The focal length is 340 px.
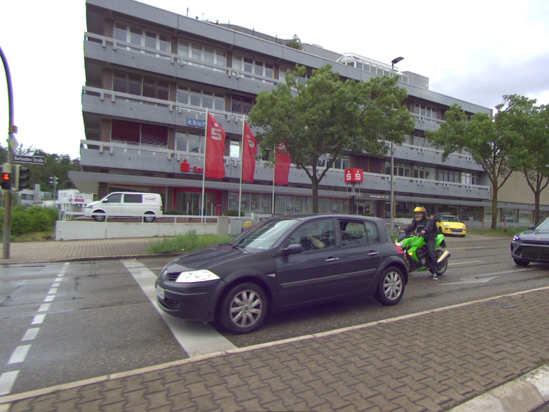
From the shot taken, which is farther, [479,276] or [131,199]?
[131,199]

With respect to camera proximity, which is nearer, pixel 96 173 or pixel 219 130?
pixel 219 130

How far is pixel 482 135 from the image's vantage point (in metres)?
26.5

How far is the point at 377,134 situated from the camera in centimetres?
1763

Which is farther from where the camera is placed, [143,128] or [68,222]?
[143,128]

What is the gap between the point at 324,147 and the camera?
18907 mm

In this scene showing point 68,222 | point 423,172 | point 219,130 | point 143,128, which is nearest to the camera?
point 68,222

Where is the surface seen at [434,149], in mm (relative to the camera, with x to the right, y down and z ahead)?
(21792, -7325, 45413)

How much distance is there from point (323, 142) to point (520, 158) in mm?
17843

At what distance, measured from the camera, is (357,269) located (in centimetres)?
507

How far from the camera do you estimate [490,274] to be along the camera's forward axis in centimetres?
789

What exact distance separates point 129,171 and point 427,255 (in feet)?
82.4

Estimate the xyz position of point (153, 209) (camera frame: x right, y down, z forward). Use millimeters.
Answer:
(-8201, 253, 23255)

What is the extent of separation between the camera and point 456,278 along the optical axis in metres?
7.42

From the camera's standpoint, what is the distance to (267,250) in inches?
172

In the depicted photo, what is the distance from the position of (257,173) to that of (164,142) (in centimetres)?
848

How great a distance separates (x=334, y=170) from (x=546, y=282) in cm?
3120

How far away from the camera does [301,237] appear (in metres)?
5.71

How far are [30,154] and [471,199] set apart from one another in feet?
163

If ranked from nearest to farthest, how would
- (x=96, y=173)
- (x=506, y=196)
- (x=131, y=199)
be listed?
(x=131, y=199)
(x=96, y=173)
(x=506, y=196)

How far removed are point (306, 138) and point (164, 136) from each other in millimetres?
16755

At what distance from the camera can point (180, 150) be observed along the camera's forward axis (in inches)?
1124

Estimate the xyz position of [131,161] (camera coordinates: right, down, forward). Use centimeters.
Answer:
(-1114, -337, 2677)
